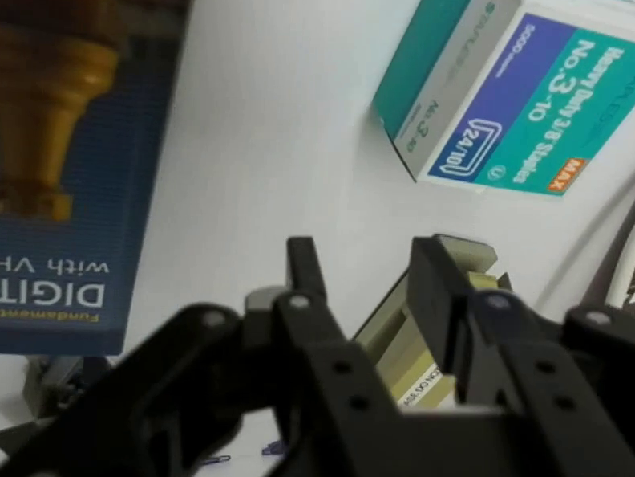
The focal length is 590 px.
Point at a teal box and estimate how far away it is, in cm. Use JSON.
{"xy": [540, 92], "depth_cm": 19.8}
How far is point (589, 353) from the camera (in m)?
0.117
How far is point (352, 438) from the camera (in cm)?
7.9
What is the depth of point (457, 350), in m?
0.135
